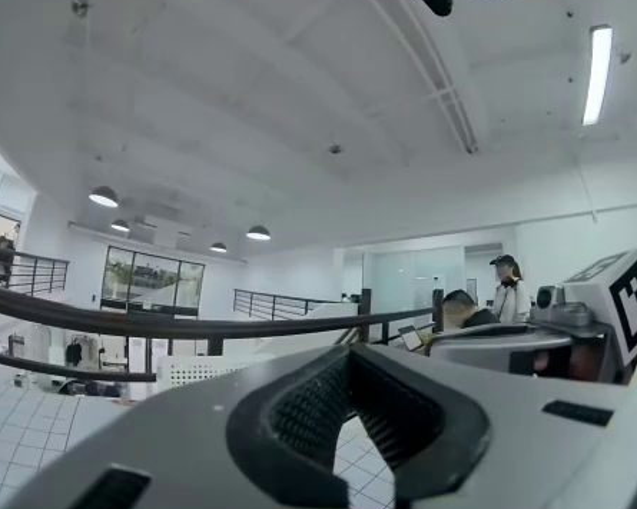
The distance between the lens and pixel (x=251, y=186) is four hundred ninety-nine centimetres.
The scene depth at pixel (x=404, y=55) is one hundred sixty-seven centimetres.
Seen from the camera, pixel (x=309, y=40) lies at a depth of one hundred sixty-eight centimetres.
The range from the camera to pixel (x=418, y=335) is one hundred seventy-four centimetres.
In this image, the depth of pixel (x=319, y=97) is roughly two hundred thirty-four centimetres.
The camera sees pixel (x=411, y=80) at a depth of one hundred ninety-eight centimetres.
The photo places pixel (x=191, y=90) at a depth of two hundred forty-one centimetres.
